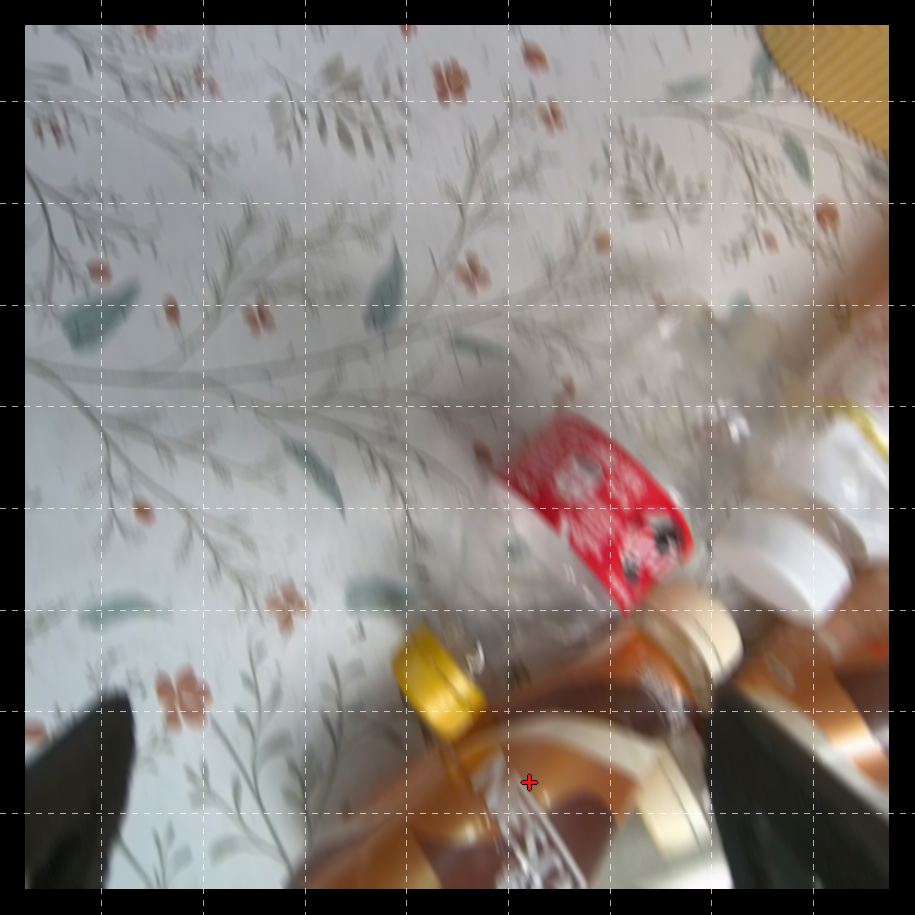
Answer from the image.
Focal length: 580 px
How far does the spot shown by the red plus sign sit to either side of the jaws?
34 millimetres right

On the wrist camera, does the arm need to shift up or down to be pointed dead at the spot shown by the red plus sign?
Down

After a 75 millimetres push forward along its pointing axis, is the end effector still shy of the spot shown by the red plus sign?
No

